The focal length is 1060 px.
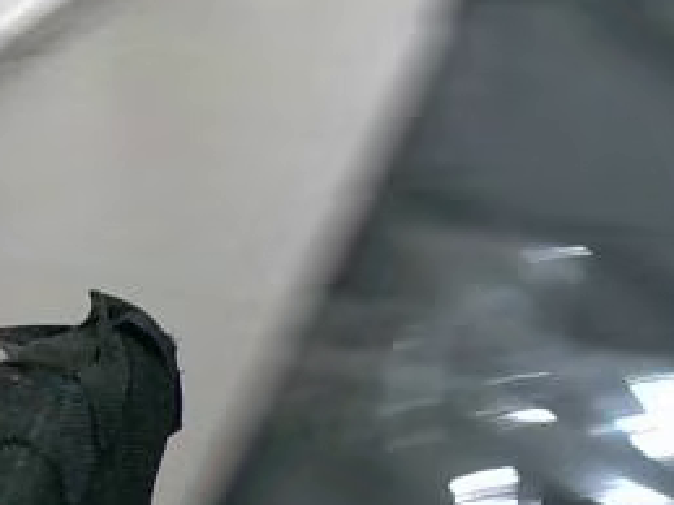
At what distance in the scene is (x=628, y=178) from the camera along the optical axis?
0.399 m

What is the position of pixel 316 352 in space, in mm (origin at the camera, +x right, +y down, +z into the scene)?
(-6, 30, 309)

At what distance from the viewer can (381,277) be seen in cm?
34.2

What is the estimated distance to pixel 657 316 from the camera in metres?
0.327

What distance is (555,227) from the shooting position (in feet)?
1.214

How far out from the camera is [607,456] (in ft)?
0.904

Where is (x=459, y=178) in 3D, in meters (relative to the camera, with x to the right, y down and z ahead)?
(0.047, -0.028, 0.396)

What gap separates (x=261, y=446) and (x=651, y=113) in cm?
25.5

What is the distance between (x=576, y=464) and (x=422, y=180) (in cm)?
15.0

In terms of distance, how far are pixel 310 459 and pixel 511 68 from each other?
0.863 ft

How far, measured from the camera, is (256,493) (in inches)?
10.36

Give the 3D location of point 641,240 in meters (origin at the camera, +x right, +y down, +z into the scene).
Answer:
(0.108, -0.004, 0.363)

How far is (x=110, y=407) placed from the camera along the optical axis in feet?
0.277

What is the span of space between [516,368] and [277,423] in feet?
0.238

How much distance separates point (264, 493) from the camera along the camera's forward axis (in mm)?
263

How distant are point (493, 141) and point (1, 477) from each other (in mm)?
365

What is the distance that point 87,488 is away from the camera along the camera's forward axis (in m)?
0.077
